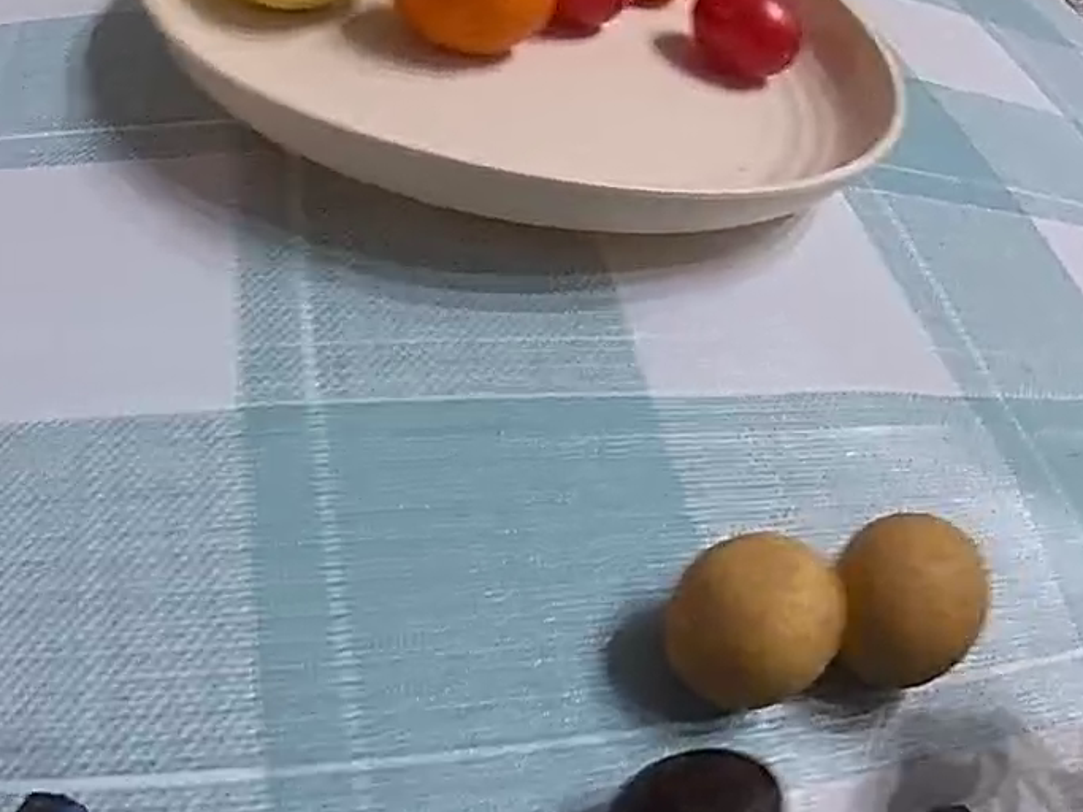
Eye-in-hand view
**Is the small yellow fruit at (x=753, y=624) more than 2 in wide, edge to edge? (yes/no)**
No.

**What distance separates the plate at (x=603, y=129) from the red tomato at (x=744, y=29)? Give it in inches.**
2.2 in.

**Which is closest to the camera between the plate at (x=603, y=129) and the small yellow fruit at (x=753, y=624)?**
The small yellow fruit.

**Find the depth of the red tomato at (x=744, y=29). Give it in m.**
0.233 m.

